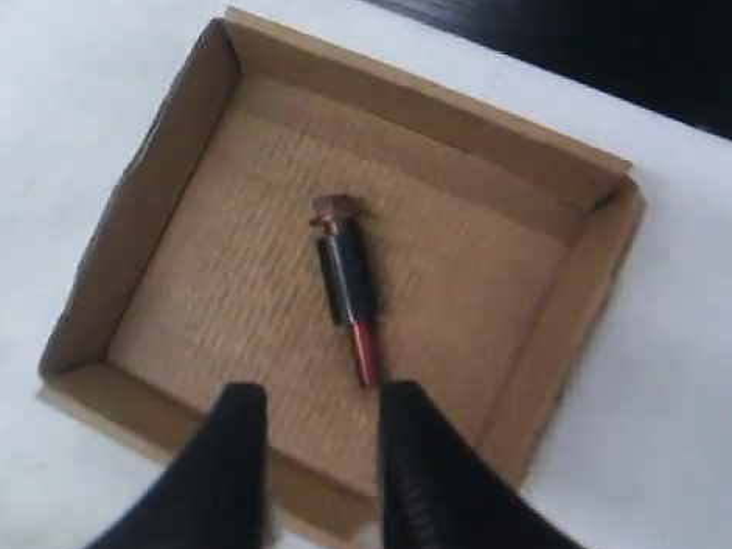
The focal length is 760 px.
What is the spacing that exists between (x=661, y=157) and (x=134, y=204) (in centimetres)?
19.7

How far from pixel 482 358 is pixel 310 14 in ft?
0.494

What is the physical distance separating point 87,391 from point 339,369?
92 millimetres

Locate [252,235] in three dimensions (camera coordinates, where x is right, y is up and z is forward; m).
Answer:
(-0.045, 0.015, 0.297)

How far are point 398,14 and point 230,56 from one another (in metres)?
0.069

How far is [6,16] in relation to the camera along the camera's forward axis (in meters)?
0.306

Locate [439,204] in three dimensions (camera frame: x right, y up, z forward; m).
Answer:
(0.028, 0.027, 0.292)

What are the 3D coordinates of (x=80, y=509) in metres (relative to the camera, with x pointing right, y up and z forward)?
(-0.112, -0.091, 0.299)

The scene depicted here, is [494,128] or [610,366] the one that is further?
[610,366]

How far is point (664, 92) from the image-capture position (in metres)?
0.288

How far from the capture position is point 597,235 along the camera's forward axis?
0.885ft

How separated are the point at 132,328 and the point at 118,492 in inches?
2.48

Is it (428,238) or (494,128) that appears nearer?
(494,128)

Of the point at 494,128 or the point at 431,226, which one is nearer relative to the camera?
the point at 494,128

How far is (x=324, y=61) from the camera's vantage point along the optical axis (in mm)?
262

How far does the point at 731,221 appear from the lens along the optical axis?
0.286 m

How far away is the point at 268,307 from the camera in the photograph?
296 mm

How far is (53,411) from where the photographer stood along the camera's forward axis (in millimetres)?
301

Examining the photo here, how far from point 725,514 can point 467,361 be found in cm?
10.3

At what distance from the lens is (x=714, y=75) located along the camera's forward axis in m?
0.287

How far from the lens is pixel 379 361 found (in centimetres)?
29.2
